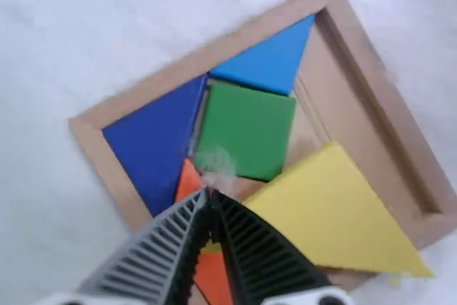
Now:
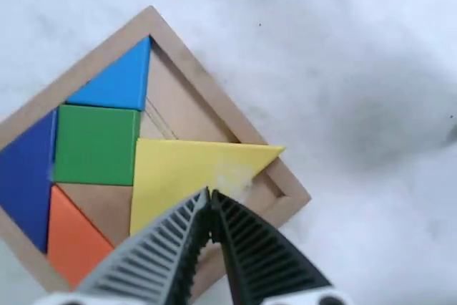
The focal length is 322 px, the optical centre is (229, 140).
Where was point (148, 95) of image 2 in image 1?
[299, 71]
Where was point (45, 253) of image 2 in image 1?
hidden
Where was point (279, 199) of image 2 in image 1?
[430, 216]
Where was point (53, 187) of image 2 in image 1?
[187, 162]
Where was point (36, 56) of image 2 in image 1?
[184, 10]
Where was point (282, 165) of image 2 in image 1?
[443, 179]
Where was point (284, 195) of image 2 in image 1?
[437, 211]
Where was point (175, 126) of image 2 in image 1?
[324, 114]
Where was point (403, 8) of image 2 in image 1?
out of view
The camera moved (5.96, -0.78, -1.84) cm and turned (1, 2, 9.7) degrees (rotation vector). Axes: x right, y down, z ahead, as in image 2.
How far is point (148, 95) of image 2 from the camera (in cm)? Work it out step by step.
In image 1: (299, 71)
Lens distortion: small
Without the rotation = (299, 71) rotated by (-1, -2, -9.7) degrees = (275, 68)
Disparity in x = 275 - 148 = 127 px
Pixels from centre = 275 - 229 = 46 px
Depth = (focal length * move right - pixels from centre * move ahead) / disparity = (322 * 5.96 - 46 * (-1.84)) / 127 = (1919.12 - (-84.64)) / 127 = 2003.76 / 127 = 15.8 cm
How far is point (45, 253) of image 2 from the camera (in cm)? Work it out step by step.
In image 1: hidden, so can't triangulate
Depth ~ 14.7 cm
